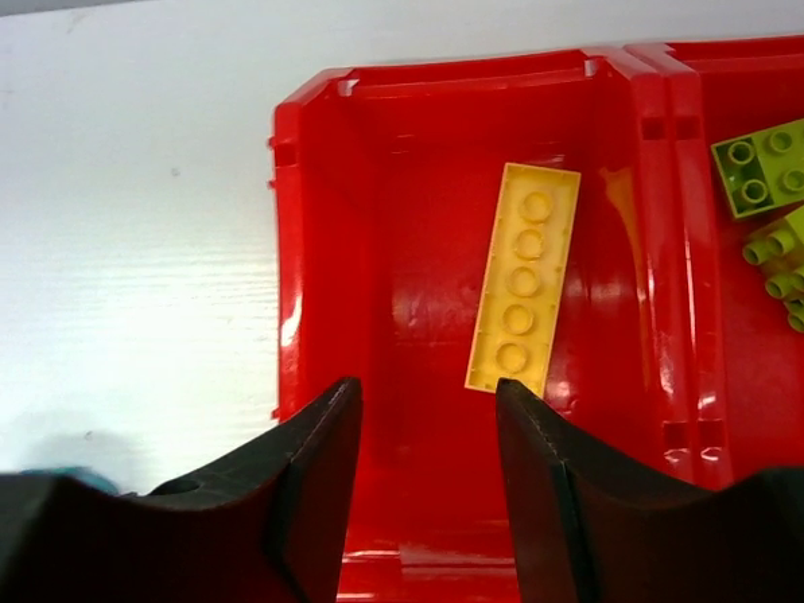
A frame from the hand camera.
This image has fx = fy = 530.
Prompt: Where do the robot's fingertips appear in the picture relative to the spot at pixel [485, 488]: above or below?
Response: Above

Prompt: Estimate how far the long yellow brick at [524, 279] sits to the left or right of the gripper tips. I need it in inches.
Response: Right: 1.6in

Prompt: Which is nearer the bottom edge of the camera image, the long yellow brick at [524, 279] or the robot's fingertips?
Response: The robot's fingertips

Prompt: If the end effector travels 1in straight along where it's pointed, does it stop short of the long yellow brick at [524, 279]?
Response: Yes

